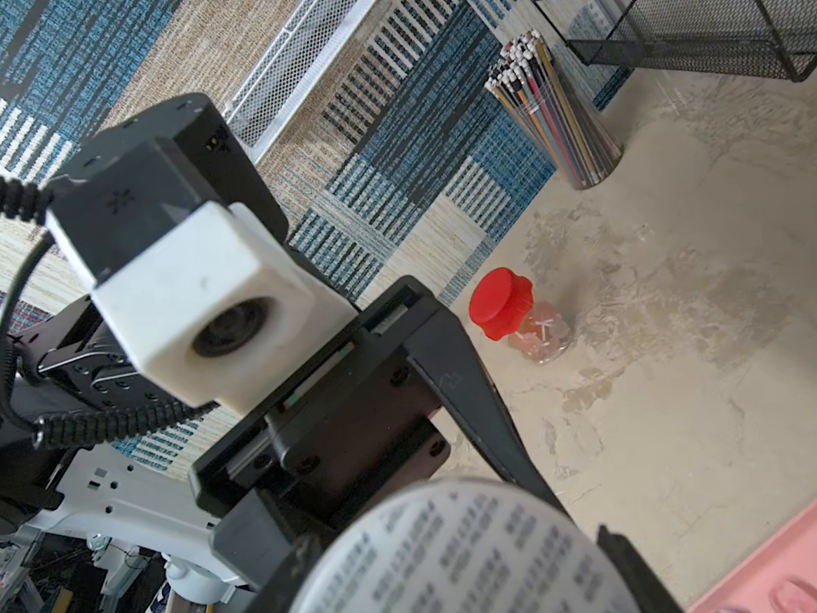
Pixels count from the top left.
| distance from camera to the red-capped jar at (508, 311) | 48 cm |
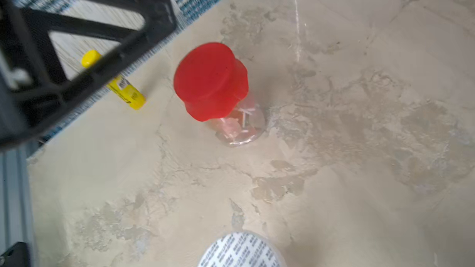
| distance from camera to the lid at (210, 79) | 24 cm |
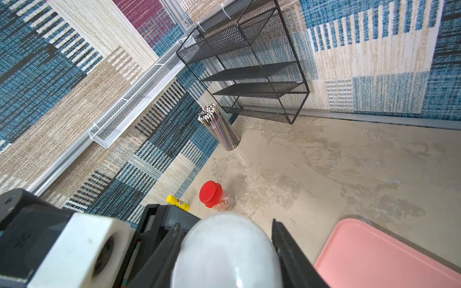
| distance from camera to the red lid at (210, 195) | 47 cm |
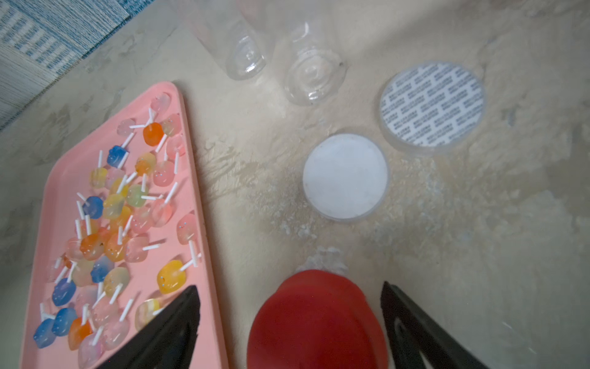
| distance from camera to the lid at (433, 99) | 13 cm |
